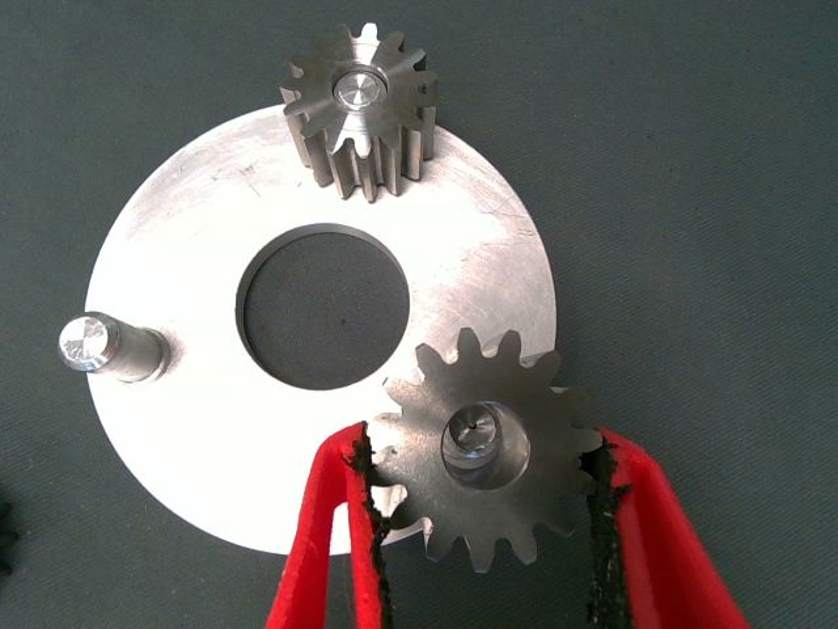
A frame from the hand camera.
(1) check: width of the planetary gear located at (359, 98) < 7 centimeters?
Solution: yes
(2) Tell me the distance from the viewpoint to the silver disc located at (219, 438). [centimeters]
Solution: 13.8 centimeters
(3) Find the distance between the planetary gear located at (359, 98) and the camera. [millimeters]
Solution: 135 millimeters
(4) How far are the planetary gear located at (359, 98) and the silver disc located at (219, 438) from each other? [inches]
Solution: 3.9 inches
